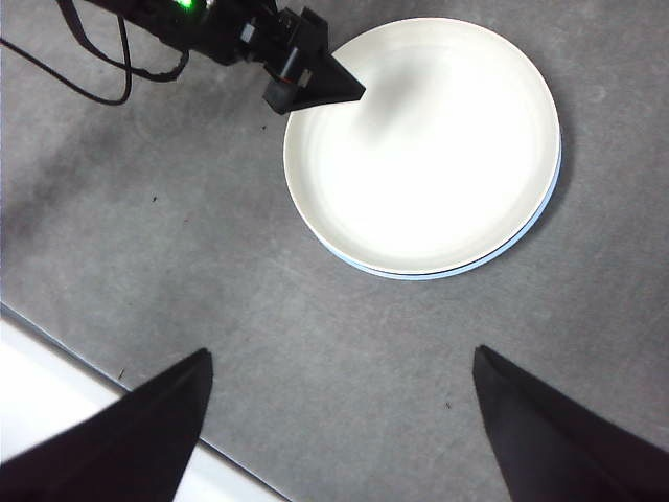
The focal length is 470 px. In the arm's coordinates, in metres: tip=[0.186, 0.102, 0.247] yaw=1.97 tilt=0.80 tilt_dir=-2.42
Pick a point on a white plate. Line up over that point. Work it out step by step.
White plate: pixel (416, 180)
Going straight down, the gripper lands at: (442, 408)
Error right in the picture: about -0.007 m
Error up in the picture: about 0.172 m
Picture right, in the arm's axes = (cos(yaw), sin(yaw)) = (cos(1.97), sin(1.97)) = (-0.389, 0.921)
Picture up, in the arm's axes = (-sin(yaw), cos(yaw)) = (-0.921, -0.389)
Move = error right * picture right + error up * picture up = -0.007 * (-0.389, 0.921) + 0.172 * (-0.921, -0.389) = (-0.156, -0.073) m
Target = tip + move = (0.186, 0.102) + (-0.156, -0.073) = (0.030, 0.029) m
Length of the move = sqrt((-0.156)^2 + (-0.073)^2) = 0.172 m
Lined up before the move (within 0.02 m)? 0.172 >= 0.02, so no
